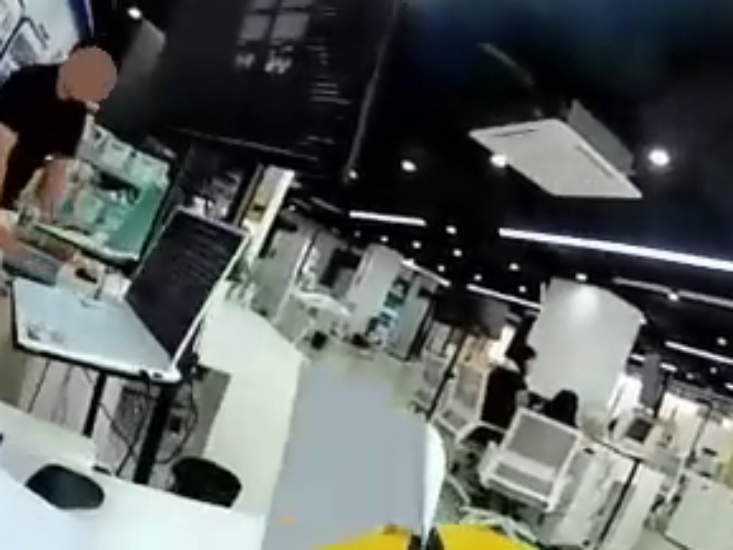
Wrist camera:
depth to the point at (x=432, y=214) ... 5.04 m
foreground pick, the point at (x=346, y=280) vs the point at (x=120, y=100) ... The point at (x=120, y=100)
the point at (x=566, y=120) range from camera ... 2.88 m
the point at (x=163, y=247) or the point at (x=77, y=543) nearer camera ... The point at (x=77, y=543)
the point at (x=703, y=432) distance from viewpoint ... 4.56 m
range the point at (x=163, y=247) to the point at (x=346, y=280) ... 3.88 m
